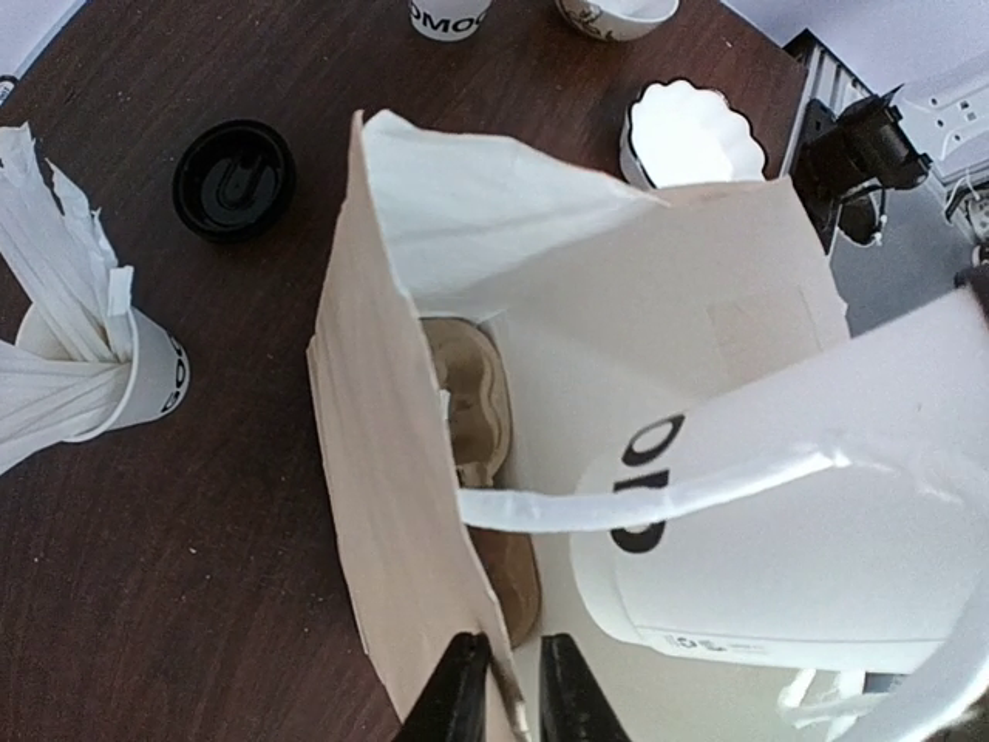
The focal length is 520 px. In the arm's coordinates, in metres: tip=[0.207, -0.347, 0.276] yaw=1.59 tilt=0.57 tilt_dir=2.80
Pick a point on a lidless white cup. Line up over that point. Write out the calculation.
Lidless white cup: at (438, 19)
Going straight down, the gripper lands at: (513, 656)
Error right in the picture: about -0.013 m
Error up in the picture: about 0.372 m
Picture right, in the arm's axes = (cos(yaw), sin(yaw)) = (cos(1.59), sin(1.59)) = (-0.019, 1.000)
Picture up, in the arm's axes = (-sin(yaw), cos(yaw)) = (-1.000, -0.019)
Move = error right * picture right + error up * picture up = -0.013 * (-0.019, 1.000) + 0.372 * (-1.000, -0.019) = (-0.372, -0.020) m
Goal = tip + move = (0.207, -0.347) + (-0.372, -0.020) = (-0.165, -0.367) m
Distance to move = sqrt((-0.372)^2 + (-0.020)^2) = 0.373 m
Already lined up (within 0.02 m)? 0.373 >= 0.02, so no
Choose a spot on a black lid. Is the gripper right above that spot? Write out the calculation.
Black lid: at (235, 176)
Going straight down, the gripper lands at: (513, 656)
Error right in the picture: about -0.151 m
Error up in the picture: about 0.225 m
Picture right, in the arm's axes = (cos(yaw), sin(yaw)) = (cos(1.59), sin(1.59)) = (-0.019, 1.000)
Picture up, in the arm's axes = (-sin(yaw), cos(yaw)) = (-1.000, -0.019)
Move = error right * picture right + error up * picture up = -0.151 * (-0.019, 1.000) + 0.225 * (-1.000, -0.019) = (-0.222, -0.155) m
Goal = tip + move = (0.207, -0.347) + (-0.222, -0.155) = (-0.015, -0.502) m
Distance to move = sqrt((-0.222)^2 + (-0.155)^2) = 0.271 m
Lined up (within 0.02 m)? 0.271 >= 0.02, so no
